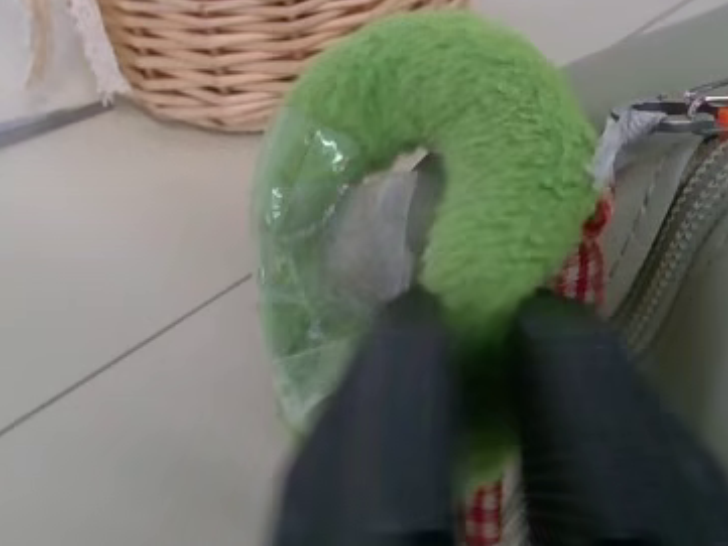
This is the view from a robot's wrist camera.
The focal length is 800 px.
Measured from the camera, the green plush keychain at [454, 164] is 0.097 m away.
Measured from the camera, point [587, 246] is 0.100 m away.
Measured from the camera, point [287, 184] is 0.112 m away.
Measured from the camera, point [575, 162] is 0.094 m away.
